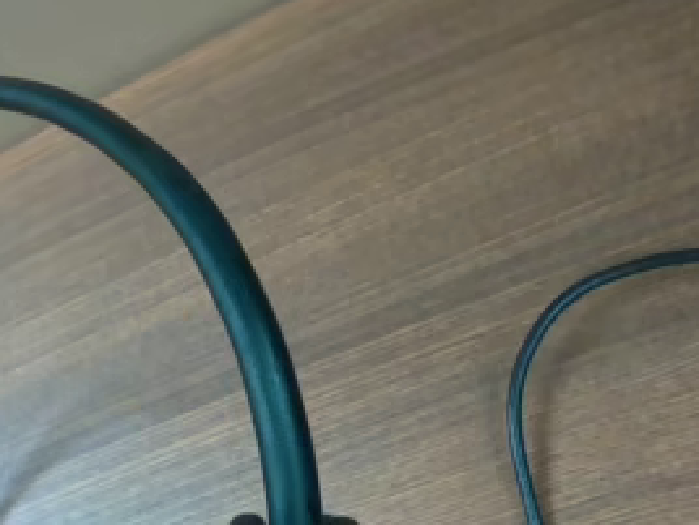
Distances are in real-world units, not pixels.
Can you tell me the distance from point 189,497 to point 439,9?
28.4 centimetres

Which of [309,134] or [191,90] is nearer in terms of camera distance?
[309,134]

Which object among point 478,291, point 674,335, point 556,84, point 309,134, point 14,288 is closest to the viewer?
point 674,335

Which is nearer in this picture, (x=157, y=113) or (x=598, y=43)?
(x=598, y=43)

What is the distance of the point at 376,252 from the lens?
1.335ft

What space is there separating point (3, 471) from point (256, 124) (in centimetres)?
22.9

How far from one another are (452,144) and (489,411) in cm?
13.6

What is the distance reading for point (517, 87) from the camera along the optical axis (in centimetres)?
42.0

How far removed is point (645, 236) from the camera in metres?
0.363

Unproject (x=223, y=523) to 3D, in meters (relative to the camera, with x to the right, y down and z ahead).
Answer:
(-0.056, 0.115, 0.374)

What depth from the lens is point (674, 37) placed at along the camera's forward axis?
400 millimetres

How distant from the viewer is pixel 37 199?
512 mm

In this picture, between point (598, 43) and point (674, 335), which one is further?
point (598, 43)

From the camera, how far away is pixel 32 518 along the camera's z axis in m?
0.410

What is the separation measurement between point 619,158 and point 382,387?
0.482 feet

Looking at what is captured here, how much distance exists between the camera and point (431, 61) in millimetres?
447

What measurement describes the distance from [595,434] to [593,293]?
2.35 inches

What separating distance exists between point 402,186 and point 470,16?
0.346ft

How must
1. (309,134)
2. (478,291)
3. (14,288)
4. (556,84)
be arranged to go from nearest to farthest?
1. (478,291)
2. (556,84)
3. (309,134)
4. (14,288)

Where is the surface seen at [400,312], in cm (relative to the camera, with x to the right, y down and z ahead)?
(2.3, 2.2, 38.9)

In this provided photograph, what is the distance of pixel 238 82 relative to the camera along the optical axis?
0.492 m

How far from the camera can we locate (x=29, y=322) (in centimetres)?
46.8

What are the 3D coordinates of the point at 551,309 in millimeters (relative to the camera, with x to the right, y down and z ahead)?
(84, 19, 360)
